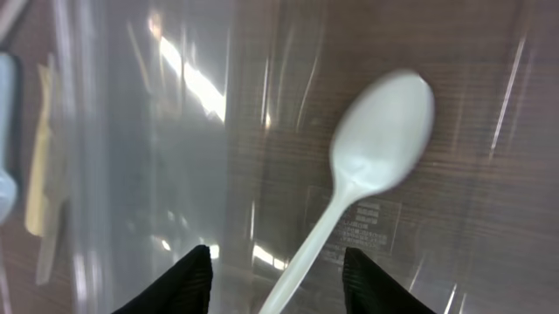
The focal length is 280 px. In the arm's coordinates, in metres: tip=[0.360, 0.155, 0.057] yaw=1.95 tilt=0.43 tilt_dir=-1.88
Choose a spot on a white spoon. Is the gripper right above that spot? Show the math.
White spoon: pixel (383, 132)
Where the gripper would land: (317, 201)
Offset right in the image ≈ 0.031 m
Offset up in the image ≈ 0.040 m
Image right, in the arm's axes = (cos(yaw), sin(yaw)) = (cos(1.95), sin(1.95)) = (-0.370, 0.929)
Image up, in the arm's axes = (-sin(yaw), cos(yaw)) = (-0.929, -0.370)
Move = offset right × image right + offset up × image up = 0.031 × (-0.370, 0.929) + 0.040 × (-0.929, -0.370) = (-0.049, 0.014) m
Goal = tip + move = (0.360, 0.155) + (-0.049, 0.014) = (0.311, 0.169) m
Distance to move = √((-0.049)² + 0.014²) = 0.051 m
Lined up (within 0.02 m)? 0.051 ≥ 0.02, so no
